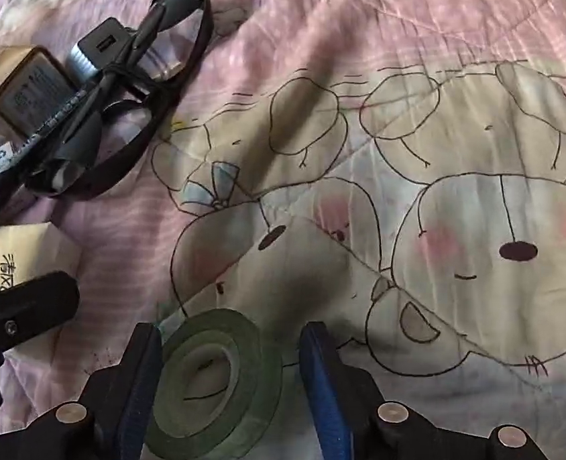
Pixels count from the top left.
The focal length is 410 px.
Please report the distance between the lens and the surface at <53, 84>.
197 mm
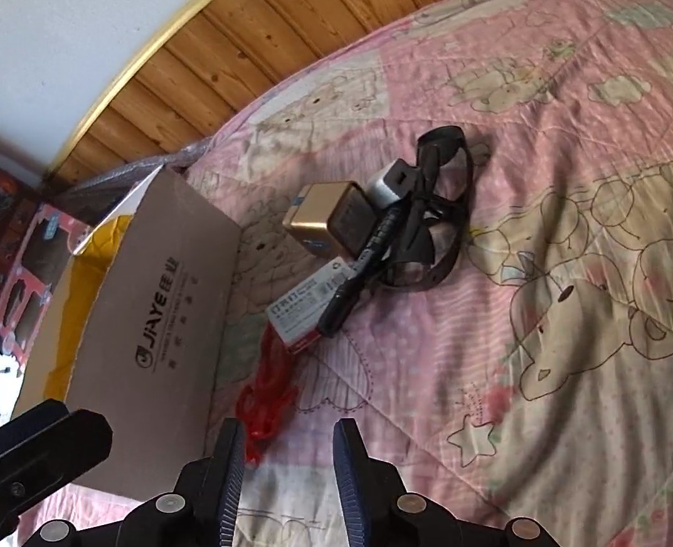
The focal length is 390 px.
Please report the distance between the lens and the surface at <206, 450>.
275 mm
